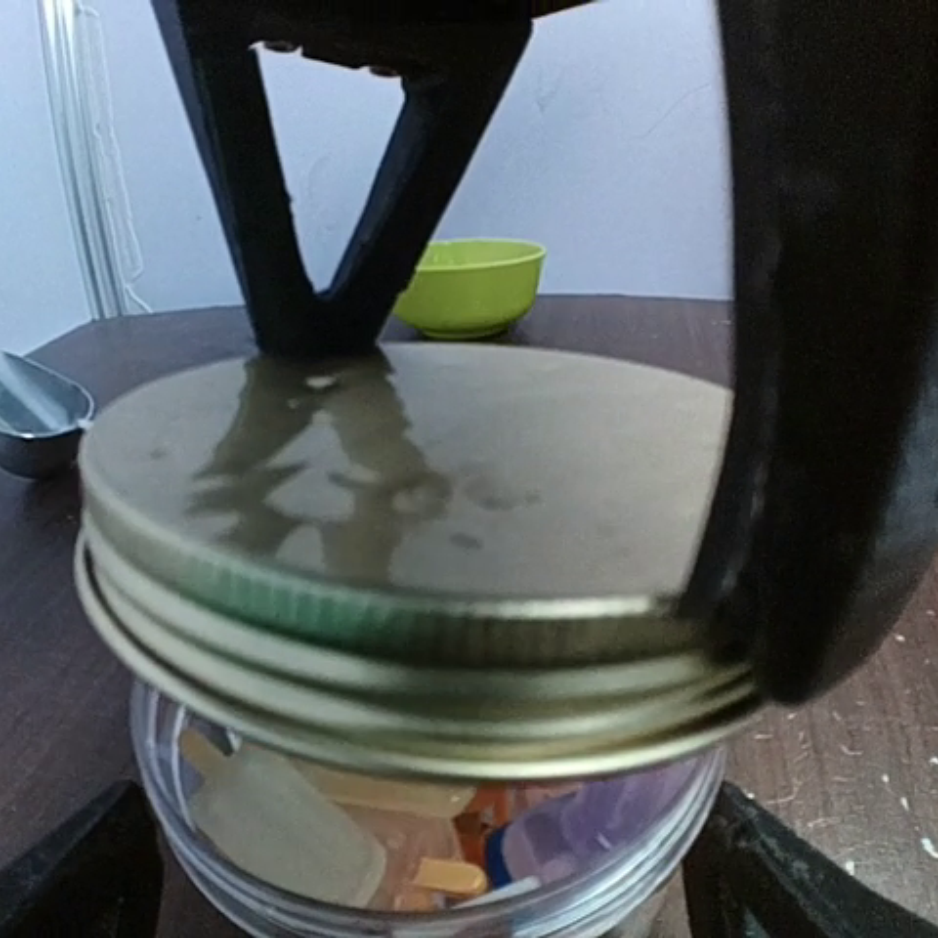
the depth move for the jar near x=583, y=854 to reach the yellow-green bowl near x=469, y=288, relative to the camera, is farther
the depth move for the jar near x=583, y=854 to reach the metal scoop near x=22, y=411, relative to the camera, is farther
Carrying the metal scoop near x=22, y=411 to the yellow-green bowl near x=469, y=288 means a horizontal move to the right in the frame.
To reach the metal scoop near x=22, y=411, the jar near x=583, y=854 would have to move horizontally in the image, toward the left.
